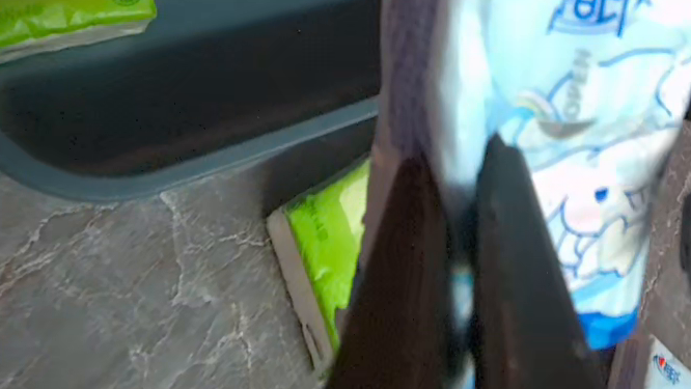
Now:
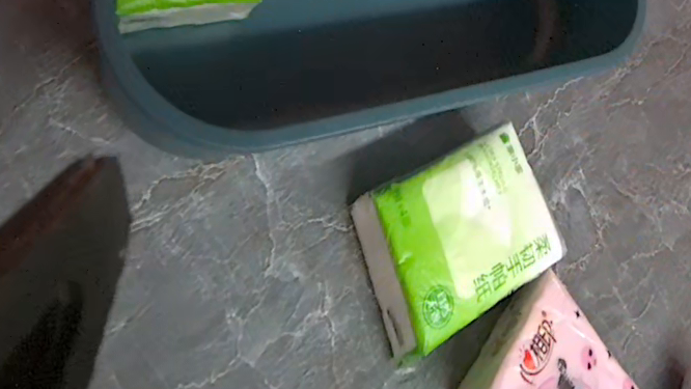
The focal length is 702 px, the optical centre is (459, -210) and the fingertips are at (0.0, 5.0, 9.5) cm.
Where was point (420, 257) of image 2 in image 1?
[337, 271]
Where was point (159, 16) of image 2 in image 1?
[37, 43]
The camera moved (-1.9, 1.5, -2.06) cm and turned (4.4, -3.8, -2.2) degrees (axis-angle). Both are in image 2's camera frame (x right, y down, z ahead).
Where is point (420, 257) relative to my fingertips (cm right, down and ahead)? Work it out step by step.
In image 1: (337, 271)
Lens distortion: small
Corrected for the turn = (337, 271) rotated by (-4.4, 3.8, 2.2) degrees = (359, 345)
Disparity in y = 345 − 257 = 88 px
Pixels from centre = 345 − (-210) = 555 px
Depth = (focal length × move down − pixels from centre × move ahead) / disparity = (702 × 1.5 − 555 × (-2.06)) / 88 = (1053 − (-1143.3)) / 88 = 2196.3 / 88 = 25.0 cm
Right of the camera ≈ -1.4 cm
Down from the camera ≈ 15.6 cm
From the fingertips = (right, down, depth) − fingertips = (-1.4, 15.6, 25.0) − (0.0, 5.0, 9.5) = (-1.4, 10.6, 15.5) cm
Between the fingers? no
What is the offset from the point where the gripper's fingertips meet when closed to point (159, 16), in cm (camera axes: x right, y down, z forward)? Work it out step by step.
In image 1: (37, 43)
Lens distortion: small
Corrected for the turn = (37, 43) rotated by (-4.4, 3.8, 2.2) degrees = (77, 79)
Disparity in x = 77 − 159 = -82 px
Pixels from centre = 77 − 459 = -382 px
Depth = (focal length × move right − pixels from centre × move ahead) / disparity = (702 × (-1.9) − (-382) × (-2.06)) / (-82) = (-1333.8 − 786.92) / (-82) = -2120.72 / (-82) = 25.9 cm
Right of the camera ≈ -11.1 cm
Down from the camera ≈ 7.8 cm
From the fingertips = (right, down, depth) − fingertips = (-11.1, 7.8, 25.9) − (0.0, 5.0, 9.5) = (-11.1, 2.8, 16.4) cm
Between the fingers? no
